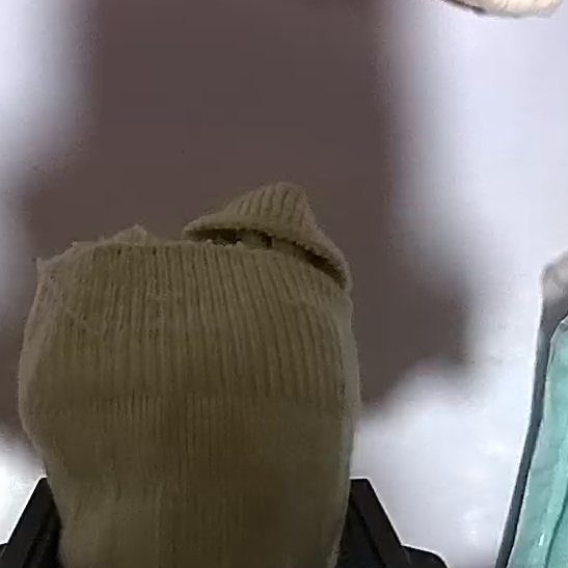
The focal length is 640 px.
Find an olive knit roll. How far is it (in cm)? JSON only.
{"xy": [191, 422], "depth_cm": 9.9}
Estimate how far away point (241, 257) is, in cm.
11.0
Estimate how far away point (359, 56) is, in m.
0.161
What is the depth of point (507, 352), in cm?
18.0
